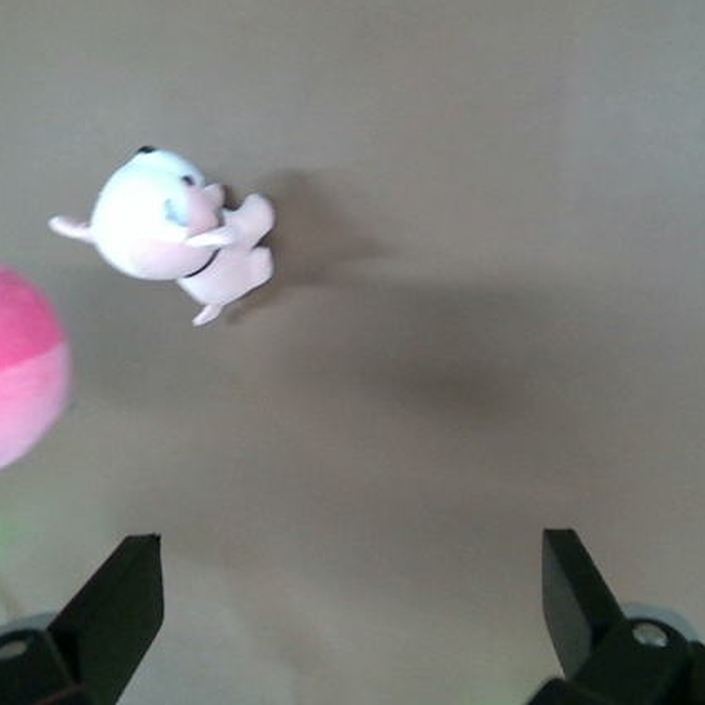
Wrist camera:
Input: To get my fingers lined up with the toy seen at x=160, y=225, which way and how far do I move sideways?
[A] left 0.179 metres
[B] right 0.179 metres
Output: [A]
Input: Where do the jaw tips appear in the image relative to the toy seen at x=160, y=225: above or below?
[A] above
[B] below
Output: [B]
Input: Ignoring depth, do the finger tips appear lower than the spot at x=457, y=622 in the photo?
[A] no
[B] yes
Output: [A]
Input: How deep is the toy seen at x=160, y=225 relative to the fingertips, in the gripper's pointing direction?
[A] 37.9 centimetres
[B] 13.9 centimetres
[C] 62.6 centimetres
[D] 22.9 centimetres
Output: [A]
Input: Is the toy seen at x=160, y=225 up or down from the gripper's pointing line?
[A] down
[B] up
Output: [B]
